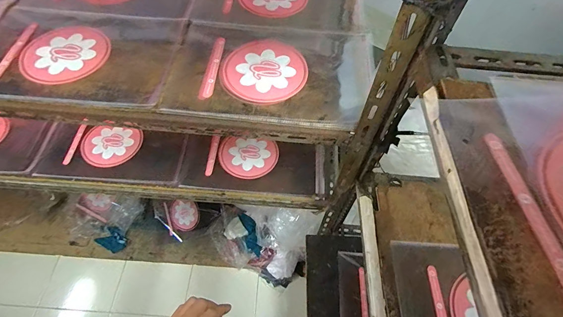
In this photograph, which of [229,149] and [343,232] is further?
[343,232]

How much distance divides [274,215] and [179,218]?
54.4 centimetres

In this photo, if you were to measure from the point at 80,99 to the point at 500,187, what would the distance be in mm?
649

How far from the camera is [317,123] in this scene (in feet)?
1.753

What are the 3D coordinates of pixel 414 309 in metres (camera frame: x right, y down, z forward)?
(0.238, 0.271, 0.542)

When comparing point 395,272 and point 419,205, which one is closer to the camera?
point 395,272

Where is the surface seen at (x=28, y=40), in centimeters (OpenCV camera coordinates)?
(-53.7, -25.0, 64.2)

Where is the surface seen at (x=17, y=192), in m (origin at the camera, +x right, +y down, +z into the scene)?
(-1.406, 0.183, 1.614)

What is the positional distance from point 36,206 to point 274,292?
1.289 metres

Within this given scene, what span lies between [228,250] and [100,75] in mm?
1017

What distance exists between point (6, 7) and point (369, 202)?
0.940 metres

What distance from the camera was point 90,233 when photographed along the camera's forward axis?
1.488 m

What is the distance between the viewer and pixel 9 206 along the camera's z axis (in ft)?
5.247

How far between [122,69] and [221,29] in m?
0.223

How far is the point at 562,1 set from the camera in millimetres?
1015

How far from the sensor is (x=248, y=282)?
1.378 metres

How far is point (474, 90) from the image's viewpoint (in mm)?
328

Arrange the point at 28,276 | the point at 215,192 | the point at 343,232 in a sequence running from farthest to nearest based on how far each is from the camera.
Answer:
the point at 28,276, the point at 343,232, the point at 215,192

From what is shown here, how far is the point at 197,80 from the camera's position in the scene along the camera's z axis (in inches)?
23.03

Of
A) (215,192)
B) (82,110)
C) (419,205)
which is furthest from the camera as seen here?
(215,192)

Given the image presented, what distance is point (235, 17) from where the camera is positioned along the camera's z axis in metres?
0.695

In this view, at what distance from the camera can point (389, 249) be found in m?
0.589
